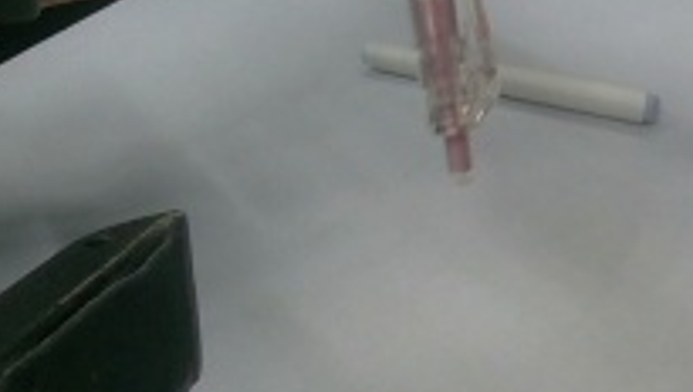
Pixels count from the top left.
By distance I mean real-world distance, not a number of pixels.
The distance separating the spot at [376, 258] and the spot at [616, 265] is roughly 86 mm.
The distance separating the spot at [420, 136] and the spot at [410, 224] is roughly 50 mm.
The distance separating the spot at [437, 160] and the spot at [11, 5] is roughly 155 mm.
